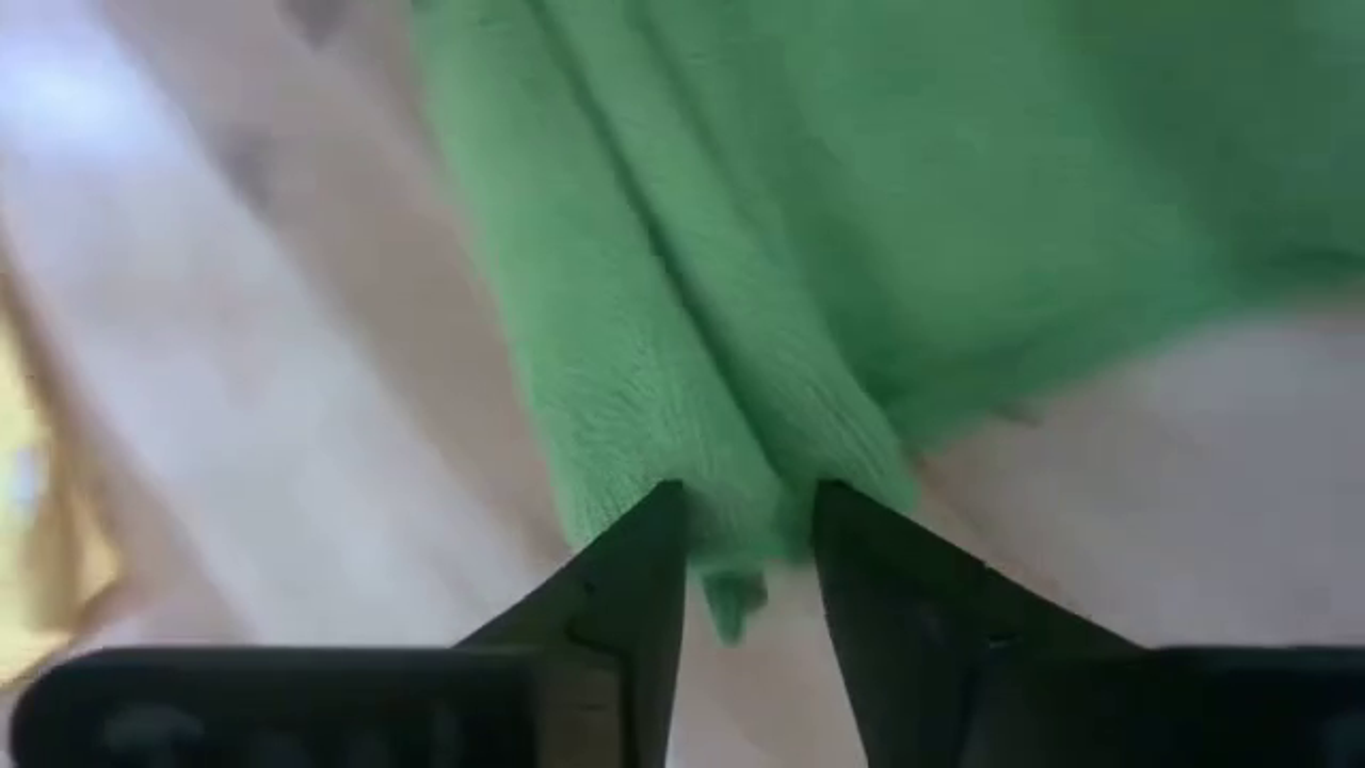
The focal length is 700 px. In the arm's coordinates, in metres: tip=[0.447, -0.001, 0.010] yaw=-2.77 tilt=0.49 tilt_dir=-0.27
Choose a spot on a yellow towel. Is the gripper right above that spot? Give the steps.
Yellow towel: at (58, 562)
Spot straight below the gripper: (771, 488)
Error right in the image ≈ -0.232 m
Error up in the image ≈ -0.045 m
Image right, in the arm's axes = (cos(yaw), sin(yaw)) = (cos(-2.77), sin(-2.77)) = (-0.932, -0.363)
Image up, in the arm's axes = (-sin(yaw), cos(yaw)) = (0.363, -0.932)
Move = error right × image right + error up × image up = -0.232 × (-0.932, -0.363) + (-0.045) × (0.363, -0.932) = (0.200, 0.126) m
Target = tip + move = (0.447, -0.001) + (0.200, 0.126) = (0.647, 0.125) m
Distance to move = √(0.200² + 0.126²) = 0.236 m
Lined up (within 0.02 m)? 0.236 ≥ 0.02, so no
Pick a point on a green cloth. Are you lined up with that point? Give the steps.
Green cloth: at (845, 214)
Spot straight below the gripper: (771, 488)
Error right in the image ≈ 0.012 m
Error up in the image ≈ 0.047 m
Image right, in the arm's axes = (cos(yaw), sin(yaw)) = (cos(-2.77), sin(-2.77)) = (-0.932, -0.363)
Image up, in the arm's axes = (-sin(yaw), cos(yaw)) = (0.363, -0.932)
Move = error right × image right + error up × image up = 0.012 × (-0.932, -0.363) + 0.047 × (0.363, -0.932) = (0.006, -0.048) m
Target = tip + move = (0.447, -0.001) + (0.006, -0.048) = (0.453, -0.049) m
Distance to move = √(0.006² + (-0.048)²) = 0.048 m
Lined up (within 0.02 m)? 0.048 ≥ 0.02, so no
